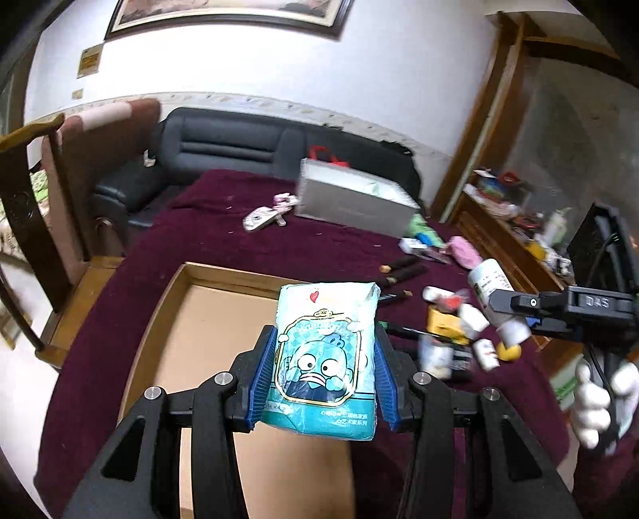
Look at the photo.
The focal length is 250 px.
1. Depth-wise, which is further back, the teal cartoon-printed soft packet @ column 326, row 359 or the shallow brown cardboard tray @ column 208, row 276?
shallow brown cardboard tray
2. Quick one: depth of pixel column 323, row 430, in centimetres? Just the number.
8.3
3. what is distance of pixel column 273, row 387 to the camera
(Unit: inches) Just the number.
3.8
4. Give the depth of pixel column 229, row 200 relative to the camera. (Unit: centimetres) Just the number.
50.7
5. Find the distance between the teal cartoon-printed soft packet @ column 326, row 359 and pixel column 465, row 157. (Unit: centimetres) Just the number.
190.1
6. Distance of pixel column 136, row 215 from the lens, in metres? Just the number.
0.926
